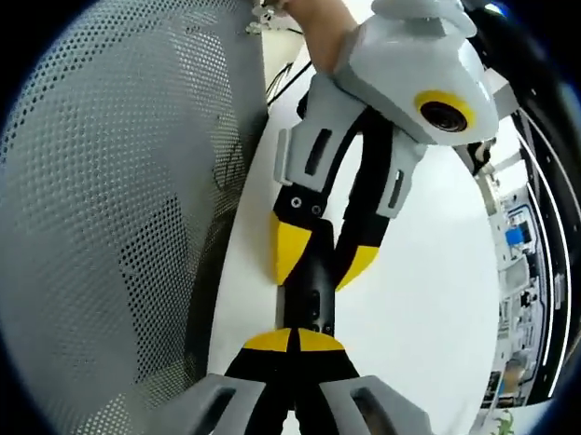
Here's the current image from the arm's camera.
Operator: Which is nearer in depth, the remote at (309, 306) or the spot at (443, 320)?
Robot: the remote at (309, 306)
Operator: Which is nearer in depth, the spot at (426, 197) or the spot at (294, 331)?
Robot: the spot at (294, 331)
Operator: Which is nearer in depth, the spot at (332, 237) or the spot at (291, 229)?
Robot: the spot at (291, 229)
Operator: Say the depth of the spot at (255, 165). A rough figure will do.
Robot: 17 cm
